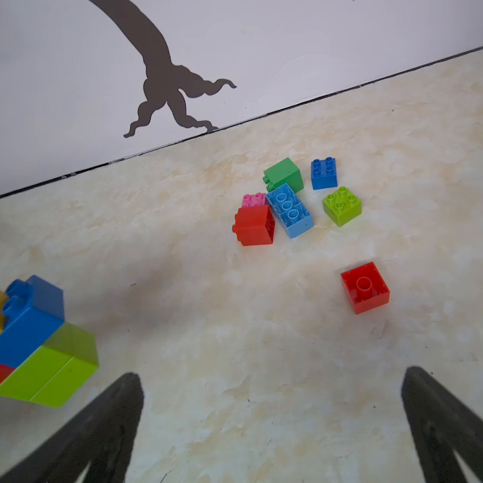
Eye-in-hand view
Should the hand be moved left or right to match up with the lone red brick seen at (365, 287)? right
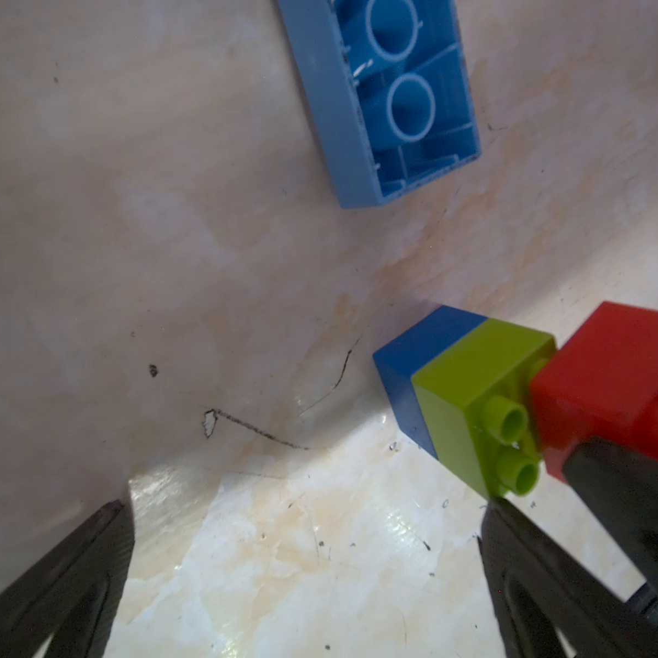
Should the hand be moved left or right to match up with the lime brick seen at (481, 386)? right
